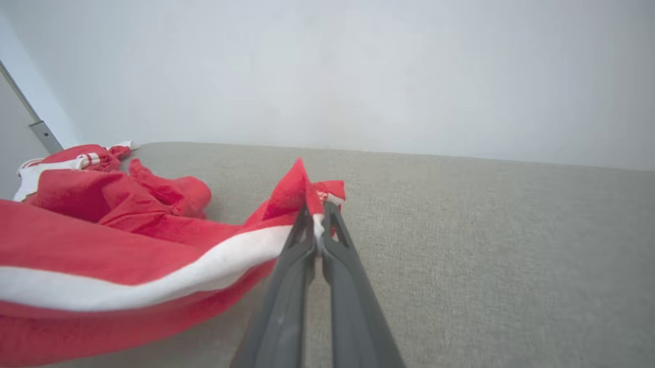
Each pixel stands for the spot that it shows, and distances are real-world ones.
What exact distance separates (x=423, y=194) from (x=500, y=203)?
76mm

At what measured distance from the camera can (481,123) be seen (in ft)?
1.491

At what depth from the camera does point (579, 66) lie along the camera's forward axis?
0.363 metres

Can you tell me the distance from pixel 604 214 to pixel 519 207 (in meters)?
0.078

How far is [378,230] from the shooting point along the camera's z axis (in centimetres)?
23.9

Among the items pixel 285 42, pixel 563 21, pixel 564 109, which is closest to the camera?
pixel 563 21

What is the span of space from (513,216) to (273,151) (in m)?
0.346

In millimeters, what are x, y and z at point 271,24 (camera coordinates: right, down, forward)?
(-110, -348, 479)

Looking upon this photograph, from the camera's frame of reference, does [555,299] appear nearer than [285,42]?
Yes

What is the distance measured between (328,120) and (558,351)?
50.8 cm

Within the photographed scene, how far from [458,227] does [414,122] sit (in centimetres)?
32.1

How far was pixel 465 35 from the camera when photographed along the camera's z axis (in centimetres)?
39.2

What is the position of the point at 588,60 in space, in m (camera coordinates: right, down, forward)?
(0.393, -0.217, 0.355)

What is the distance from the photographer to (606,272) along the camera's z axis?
18.2cm

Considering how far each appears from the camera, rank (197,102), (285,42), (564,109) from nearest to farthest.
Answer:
1. (564,109)
2. (285,42)
3. (197,102)

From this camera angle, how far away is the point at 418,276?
197mm

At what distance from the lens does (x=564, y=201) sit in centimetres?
25.2

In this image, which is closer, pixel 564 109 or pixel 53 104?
pixel 564 109

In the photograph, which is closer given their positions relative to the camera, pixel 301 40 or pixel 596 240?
pixel 596 240

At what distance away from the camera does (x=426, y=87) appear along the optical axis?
1.485ft

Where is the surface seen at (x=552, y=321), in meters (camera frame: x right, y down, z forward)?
(0.148, 0.078, 0.159)

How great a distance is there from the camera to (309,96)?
1.752 ft

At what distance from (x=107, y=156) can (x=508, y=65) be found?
0.659 metres
